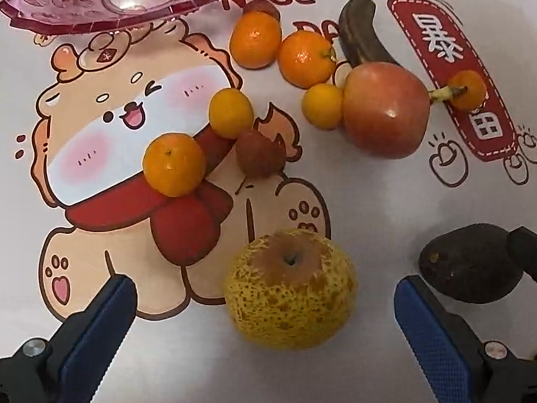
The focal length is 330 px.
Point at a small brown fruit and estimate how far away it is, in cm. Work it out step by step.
Location: (262, 158)
Edges: (256, 130), (265, 178)
Apparent size = sqrt((265 - 256)**2 + (178 - 130)**2) = 49 px
Real size ~ 3.1 cm
Depth = focal length * real size / apparent size = 330 * 3.1 / 49 = 20.9 cm
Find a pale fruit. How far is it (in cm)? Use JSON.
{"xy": [289, 285], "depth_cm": 15.2}
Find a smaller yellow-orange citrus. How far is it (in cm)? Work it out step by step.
Location: (231, 114)
Edges: (211, 126), (248, 99)
Apparent size = sqrt((248 - 211)**2 + (126 - 99)**2) = 46 px
Real size ~ 3.1 cm
Depth = focal length * real size / apparent size = 330 * 3.1 / 46 = 22.2 cm
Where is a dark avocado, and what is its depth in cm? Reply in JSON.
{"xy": [467, 263], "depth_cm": 18.0}
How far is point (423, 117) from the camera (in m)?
0.194
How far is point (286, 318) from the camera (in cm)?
14.9
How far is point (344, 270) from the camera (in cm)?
15.9
